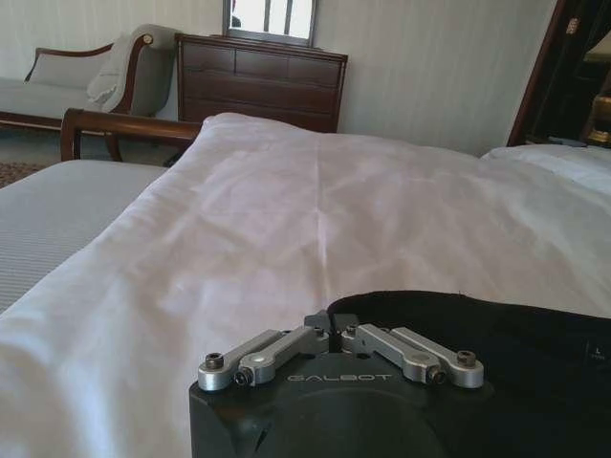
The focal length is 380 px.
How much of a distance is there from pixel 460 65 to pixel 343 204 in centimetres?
291.5

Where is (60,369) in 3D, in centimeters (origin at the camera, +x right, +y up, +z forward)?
(-17.6, -10.1, 26.9)

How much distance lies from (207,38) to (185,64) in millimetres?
225

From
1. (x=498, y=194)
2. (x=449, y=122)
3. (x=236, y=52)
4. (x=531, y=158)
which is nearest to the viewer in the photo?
(x=498, y=194)

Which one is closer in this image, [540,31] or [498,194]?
[498,194]

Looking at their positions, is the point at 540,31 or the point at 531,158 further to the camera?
the point at 540,31

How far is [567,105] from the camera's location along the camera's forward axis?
9.613ft

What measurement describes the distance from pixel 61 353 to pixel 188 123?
1.118 m

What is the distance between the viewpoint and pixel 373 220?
58.8 centimetres

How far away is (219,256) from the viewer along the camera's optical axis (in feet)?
1.443

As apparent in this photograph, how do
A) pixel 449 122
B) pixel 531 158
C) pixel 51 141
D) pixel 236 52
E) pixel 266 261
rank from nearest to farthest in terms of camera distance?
pixel 266 261 → pixel 531 158 → pixel 236 52 → pixel 51 141 → pixel 449 122

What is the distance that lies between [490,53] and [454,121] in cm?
56.0

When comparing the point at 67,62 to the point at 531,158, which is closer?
the point at 531,158

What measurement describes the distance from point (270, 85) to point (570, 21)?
87.62 inches

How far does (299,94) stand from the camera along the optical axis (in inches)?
102.03

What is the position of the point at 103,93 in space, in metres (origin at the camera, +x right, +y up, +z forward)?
(-1.305, 0.879, 2.441)

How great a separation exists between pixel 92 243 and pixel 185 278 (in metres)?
0.143

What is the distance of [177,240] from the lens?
470mm

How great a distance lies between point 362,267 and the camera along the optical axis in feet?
1.462

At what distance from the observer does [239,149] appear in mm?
895

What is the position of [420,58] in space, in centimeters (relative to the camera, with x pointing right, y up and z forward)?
(89.9, 133.4, 295.3)

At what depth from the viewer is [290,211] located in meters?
0.567

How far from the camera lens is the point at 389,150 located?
3.452 ft
